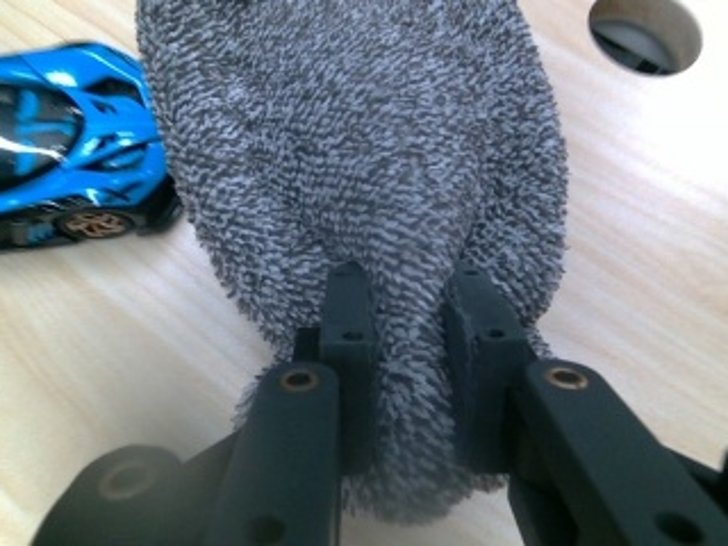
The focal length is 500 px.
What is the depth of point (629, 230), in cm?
18.3
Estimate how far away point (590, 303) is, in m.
0.173
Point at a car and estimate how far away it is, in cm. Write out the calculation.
Pixel: (23, 153)
Opposite edges: (5, 54), (31, 246)
Span in pixels = √((31 − 5)² + (246 − 54)²) = 194 px
Actual span ≈ 6.6 cm
Distance from the camera = focal length × actual span ÷ span in pixels = 500 × 6.6 ÷ 194 = 17.0 cm
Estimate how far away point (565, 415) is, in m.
0.062
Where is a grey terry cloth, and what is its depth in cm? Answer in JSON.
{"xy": [358, 114], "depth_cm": 10.7}
